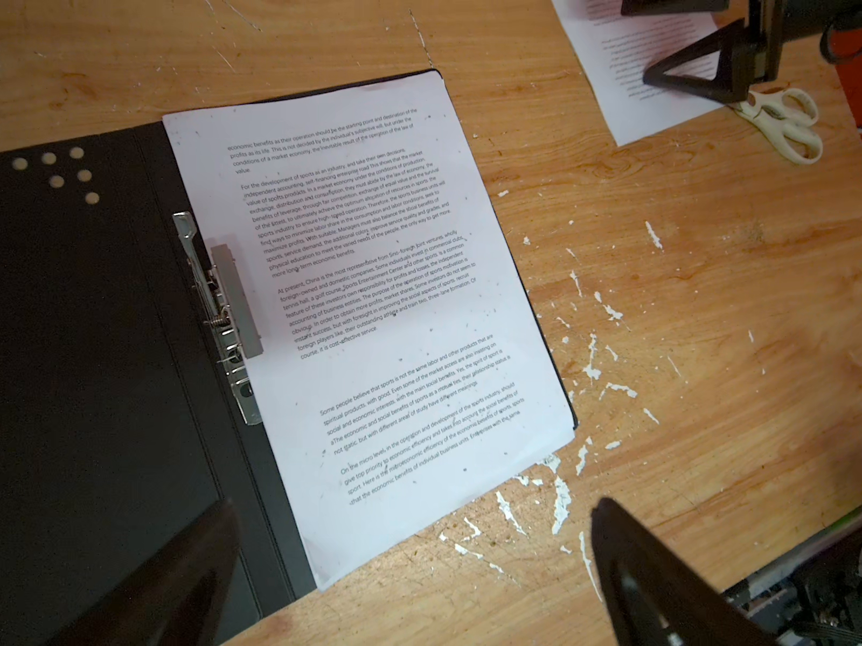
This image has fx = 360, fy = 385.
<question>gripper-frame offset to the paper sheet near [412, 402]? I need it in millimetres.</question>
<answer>6 right; 85 down; 148 forward</answer>
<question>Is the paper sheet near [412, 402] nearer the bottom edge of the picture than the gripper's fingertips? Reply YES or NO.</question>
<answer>NO.</answer>
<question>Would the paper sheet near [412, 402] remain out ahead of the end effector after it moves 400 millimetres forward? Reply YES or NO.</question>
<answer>NO.</answer>
